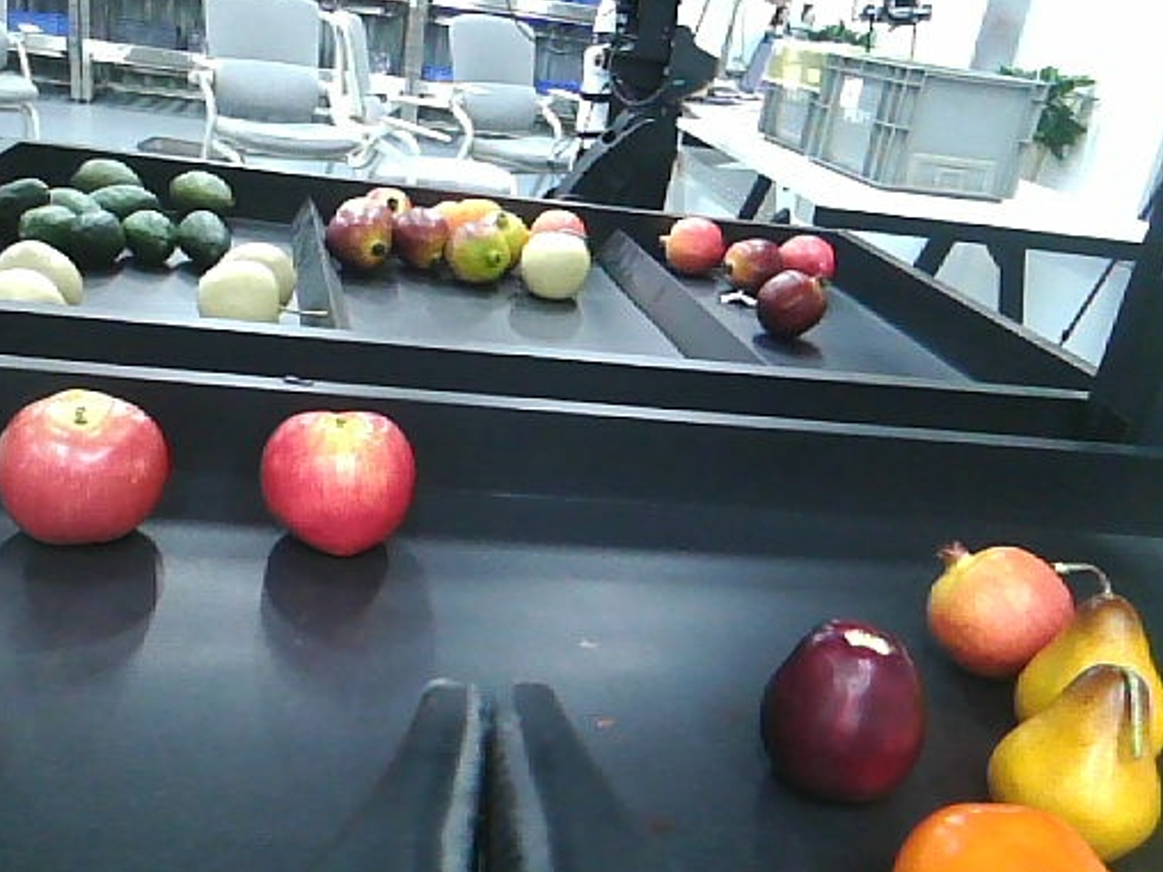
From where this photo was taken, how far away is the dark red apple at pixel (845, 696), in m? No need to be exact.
Its depth is about 0.54m.

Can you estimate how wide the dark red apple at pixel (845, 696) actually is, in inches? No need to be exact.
I'd estimate 3in.

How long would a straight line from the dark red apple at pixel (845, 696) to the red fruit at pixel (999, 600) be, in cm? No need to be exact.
I'd say 18cm.

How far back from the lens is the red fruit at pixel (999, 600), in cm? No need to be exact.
Maybe 66cm.

